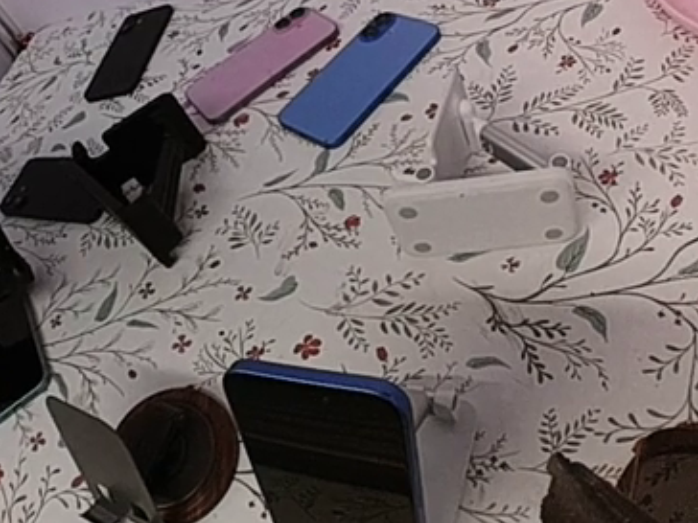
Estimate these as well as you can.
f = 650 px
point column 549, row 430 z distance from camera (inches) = 12.9
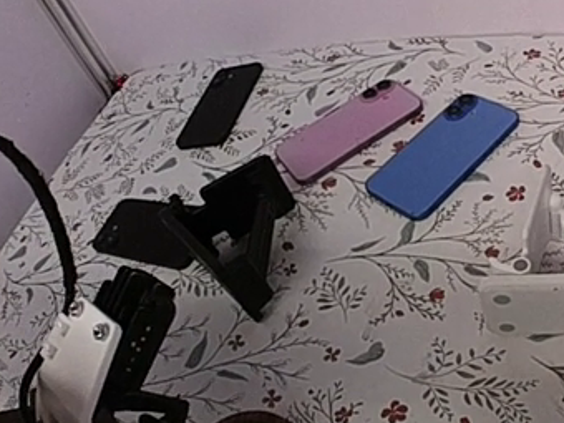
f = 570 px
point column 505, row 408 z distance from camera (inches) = 12.6
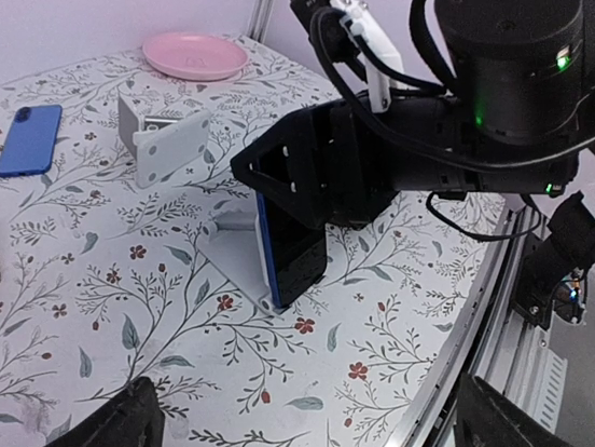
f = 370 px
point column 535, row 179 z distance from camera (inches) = 6.2
